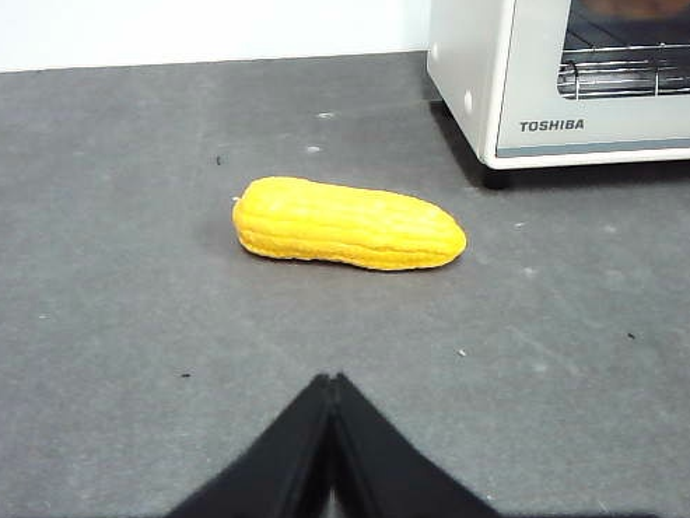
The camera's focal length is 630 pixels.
As far as I can tell, the point at [665, 266] is 36.6 centimeters from the camera.
The camera's distance to the point at [276, 360] comes out to 30.5 centimeters.
The camera's distance to the point at [263, 297] comes out to 34.8 centimeters.
Between the point at [276, 360] and the point at [263, 297], the distance is 5.2 centimeters.
For the point at [421, 318] versus the point at [367, 179], closer to the camera is the point at [421, 318].
Along the camera's viewing axis, the point at [27, 367] is 30.3 centimeters out.
In camera coordinates, the point at [34, 408] has a depth of 28.1 centimeters.
distance from the point at [665, 266] to the point at [34, 408] is roughly 33.7 centimeters
